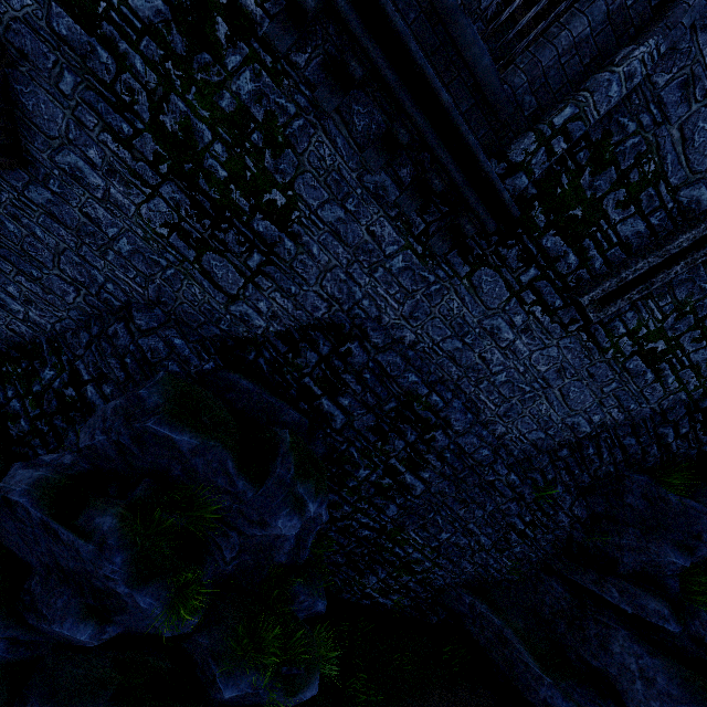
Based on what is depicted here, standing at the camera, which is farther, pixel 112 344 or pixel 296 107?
pixel 112 344

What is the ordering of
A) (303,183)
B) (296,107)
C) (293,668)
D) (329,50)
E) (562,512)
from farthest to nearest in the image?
(562,512)
(293,668)
(303,183)
(296,107)
(329,50)

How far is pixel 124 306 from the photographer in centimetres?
712

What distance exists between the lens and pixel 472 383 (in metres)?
7.85

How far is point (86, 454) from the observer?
241 inches

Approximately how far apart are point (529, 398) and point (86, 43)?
9.84m

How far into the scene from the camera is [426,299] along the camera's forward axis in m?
6.79

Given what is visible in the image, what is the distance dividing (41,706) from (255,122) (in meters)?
10.2

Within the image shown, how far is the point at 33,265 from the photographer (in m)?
6.72

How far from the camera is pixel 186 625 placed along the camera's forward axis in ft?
19.5

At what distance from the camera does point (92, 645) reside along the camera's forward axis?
5957mm

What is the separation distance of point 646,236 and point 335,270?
5366 millimetres

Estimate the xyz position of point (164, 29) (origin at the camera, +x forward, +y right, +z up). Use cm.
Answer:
(478, -256, 439)

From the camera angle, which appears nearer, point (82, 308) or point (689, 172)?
point (689, 172)

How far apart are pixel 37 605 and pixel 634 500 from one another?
12.7 metres

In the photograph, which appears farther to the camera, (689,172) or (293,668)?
(293,668)

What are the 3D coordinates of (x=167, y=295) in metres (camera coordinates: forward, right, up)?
(6.95, -3.66, 1.14)

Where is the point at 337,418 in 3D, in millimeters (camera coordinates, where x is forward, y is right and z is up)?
(7801, -353, -1426)

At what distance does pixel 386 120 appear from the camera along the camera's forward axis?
17.2ft

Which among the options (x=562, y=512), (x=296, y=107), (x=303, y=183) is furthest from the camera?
(x=562, y=512)

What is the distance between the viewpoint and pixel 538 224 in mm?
5969

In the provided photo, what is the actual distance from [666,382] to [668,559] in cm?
468

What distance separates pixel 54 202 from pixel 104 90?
7.05 ft
